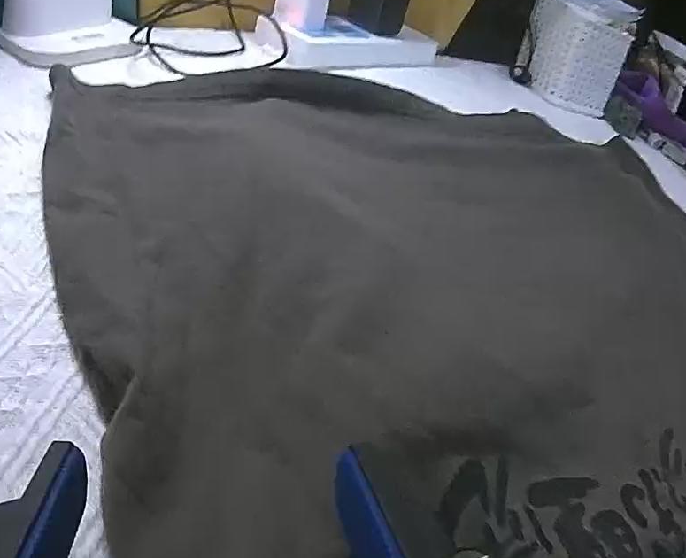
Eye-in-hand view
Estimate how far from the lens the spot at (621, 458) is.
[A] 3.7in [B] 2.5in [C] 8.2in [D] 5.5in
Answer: C
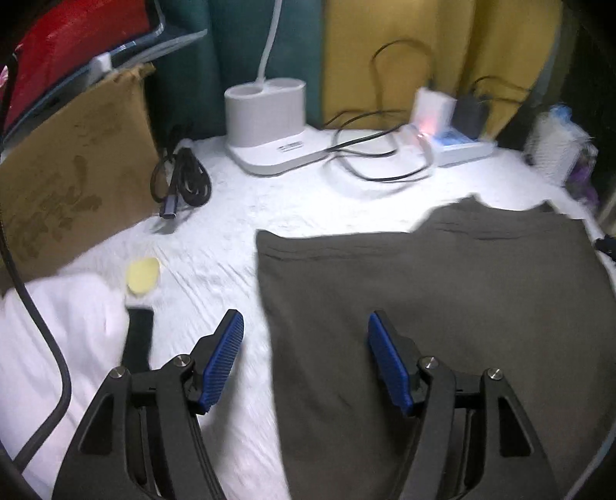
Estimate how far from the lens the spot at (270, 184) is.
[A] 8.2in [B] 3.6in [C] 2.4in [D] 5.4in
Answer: A
